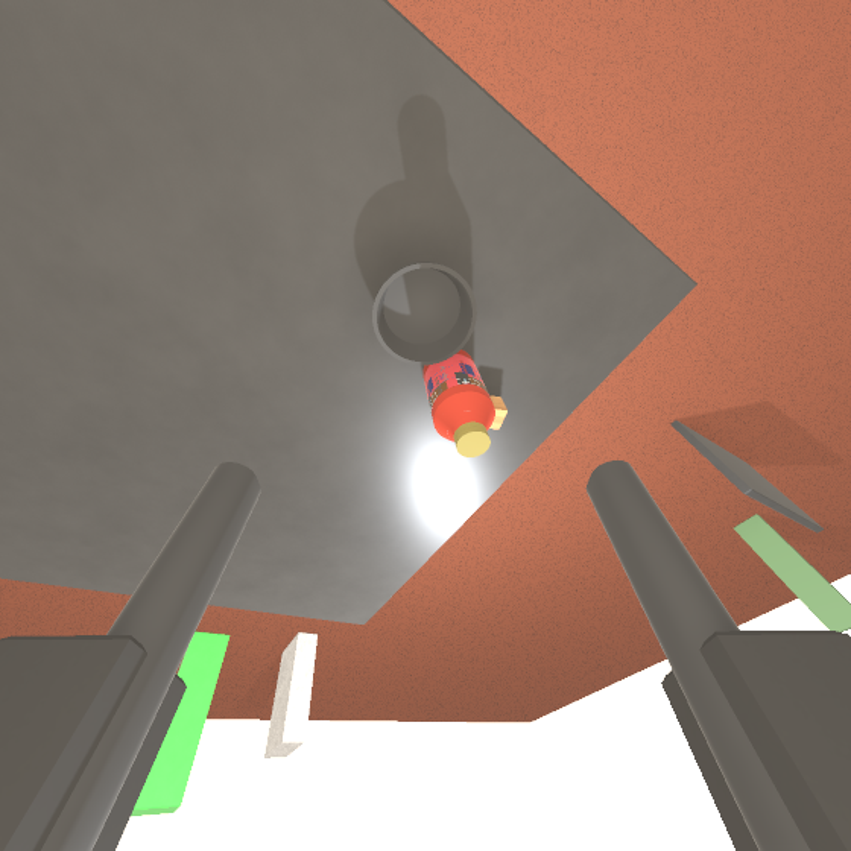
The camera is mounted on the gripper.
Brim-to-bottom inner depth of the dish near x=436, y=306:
0.026 m
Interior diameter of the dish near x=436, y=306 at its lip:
0.089 m
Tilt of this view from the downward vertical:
39 degrees
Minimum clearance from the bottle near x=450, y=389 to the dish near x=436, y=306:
0.005 m
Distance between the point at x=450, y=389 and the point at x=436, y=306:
0.088 m
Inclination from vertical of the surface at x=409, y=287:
90 degrees
